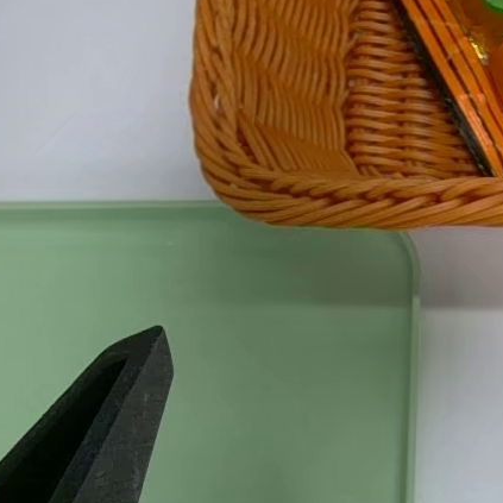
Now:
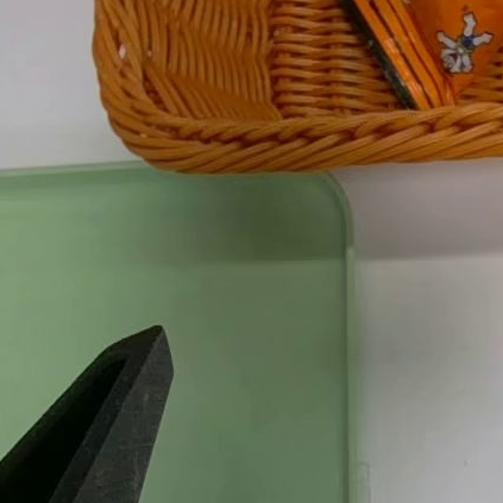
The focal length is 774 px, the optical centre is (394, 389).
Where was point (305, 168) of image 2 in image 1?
[389, 226]
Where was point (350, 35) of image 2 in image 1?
[425, 90]
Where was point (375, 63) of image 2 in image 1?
[449, 119]
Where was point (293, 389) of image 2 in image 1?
[351, 431]
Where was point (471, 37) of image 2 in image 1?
out of view
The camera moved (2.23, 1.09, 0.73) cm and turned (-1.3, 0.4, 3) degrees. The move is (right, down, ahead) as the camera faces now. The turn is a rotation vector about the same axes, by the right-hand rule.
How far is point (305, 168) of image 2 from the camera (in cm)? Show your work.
In image 1: (389, 226)
Lens distortion: small
Without the rotation = (389, 226) rotated by (1.3, -0.4, -3) degrees = (375, 208)
Parallax in x = 375 − 305 = 70 px
Pixels from centre = 375 − 394 = -19 px
Depth = (focal length × move right − pixels from centre × move ahead) ÷ parallax = (774 × 2.23 − (-19) × 0.73) ÷ 70 = (1726.02 − (-13.87)) ÷ 70 = 1739.89 ÷ 70 = 24.9 cm
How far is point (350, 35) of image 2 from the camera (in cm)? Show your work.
In image 1: (425, 90)
Lens distortion: small
Without the rotation = (425, 90) rotated by (1.3, -0.4, -3) degrees = (404, 69)
Parallax in x = 404 − 350 = 54 px
Pixels from centre = 404 − 394 = 10 px
Depth = (focal length × move right − pixels from centre × move ahead) ÷ parallax = (774 × 2.23 − 10 × 0.73) ÷ 54 = (1726.02 − 7.3) ÷ 54 = 1718.72 ÷ 54 = 31.8 cm
